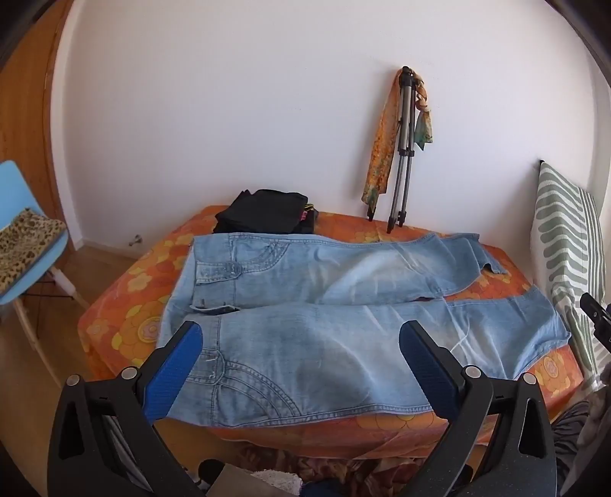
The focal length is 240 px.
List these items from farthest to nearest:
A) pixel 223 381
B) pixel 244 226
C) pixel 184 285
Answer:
1. pixel 244 226
2. pixel 184 285
3. pixel 223 381

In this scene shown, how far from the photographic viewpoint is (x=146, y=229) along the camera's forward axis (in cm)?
91.0

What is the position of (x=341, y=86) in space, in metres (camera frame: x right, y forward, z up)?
(0.106, 0.509, 0.444)

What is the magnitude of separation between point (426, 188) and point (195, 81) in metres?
0.794

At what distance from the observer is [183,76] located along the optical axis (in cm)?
52.7

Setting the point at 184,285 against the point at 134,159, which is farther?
the point at 134,159

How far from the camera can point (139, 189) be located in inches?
31.21

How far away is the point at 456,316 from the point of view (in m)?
0.346

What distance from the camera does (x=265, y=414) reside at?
22.0 centimetres

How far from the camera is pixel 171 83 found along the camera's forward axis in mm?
541

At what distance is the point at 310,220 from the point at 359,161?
0.229m

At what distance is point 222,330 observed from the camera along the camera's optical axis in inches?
11.57

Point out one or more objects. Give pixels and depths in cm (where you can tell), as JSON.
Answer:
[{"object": "blue chair", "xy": [14, 186]}, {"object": "orange flowered table cover", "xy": [126, 283], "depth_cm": 39.8}]

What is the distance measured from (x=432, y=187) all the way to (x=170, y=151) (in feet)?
2.893

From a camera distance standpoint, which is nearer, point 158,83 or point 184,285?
point 184,285

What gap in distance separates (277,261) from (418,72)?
0.618 metres

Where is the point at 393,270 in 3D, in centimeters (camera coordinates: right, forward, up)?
(19.3, 47.0, -3.6)

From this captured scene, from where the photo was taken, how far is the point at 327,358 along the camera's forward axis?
0.276m
